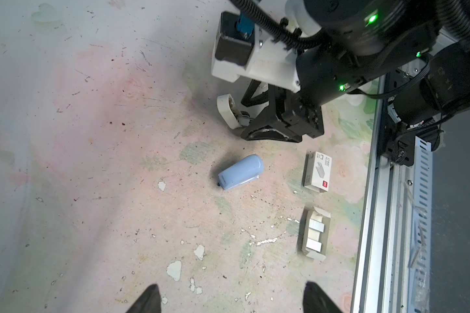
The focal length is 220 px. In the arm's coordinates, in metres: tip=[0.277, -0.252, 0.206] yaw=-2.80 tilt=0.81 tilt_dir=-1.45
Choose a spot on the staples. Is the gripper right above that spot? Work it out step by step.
Staples: at (315, 243)
Going straight down, the gripper lands at: (193, 261)
Offset right in the image ≈ 0.170 m
Offset up in the image ≈ 0.019 m
Image right, in the arm's axes = (cos(yaw), sin(yaw)) = (cos(-2.80), sin(-2.80)) = (-0.942, -0.335)
Image up, in the arm's axes = (-sin(yaw), cos(yaw)) = (0.335, -0.942)
Move = offset right × image right + offset up × image up = 0.170 × (-0.942, -0.335) + 0.019 × (0.335, -0.942) = (-0.154, -0.075) m
New position = tip + move = (0.277, -0.252) + (-0.154, -0.075) = (0.123, -0.327) m
Distance to move = √((-0.154)² + (-0.075)²) = 0.171 m
Lined up (within 0.02 m)? 0.171 ≥ 0.02, so no
